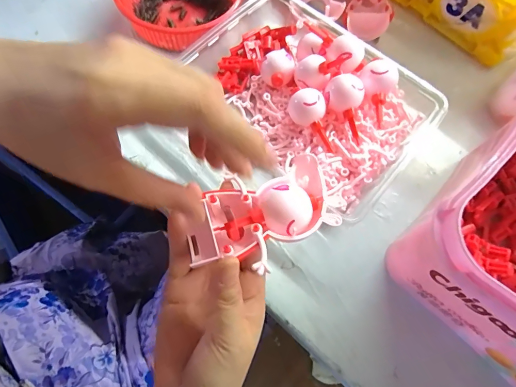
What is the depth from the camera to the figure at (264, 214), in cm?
22.6
